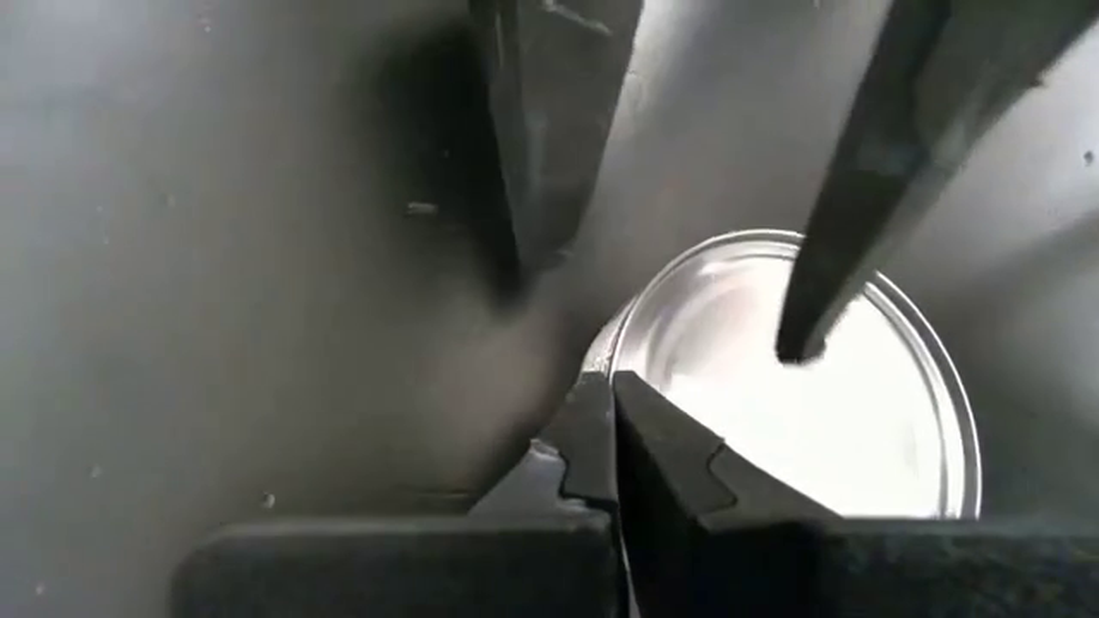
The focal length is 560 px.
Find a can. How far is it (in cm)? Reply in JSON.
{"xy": [852, 423], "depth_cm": 14.9}
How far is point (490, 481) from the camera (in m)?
0.127
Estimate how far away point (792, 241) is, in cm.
16.4
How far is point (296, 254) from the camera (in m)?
0.132
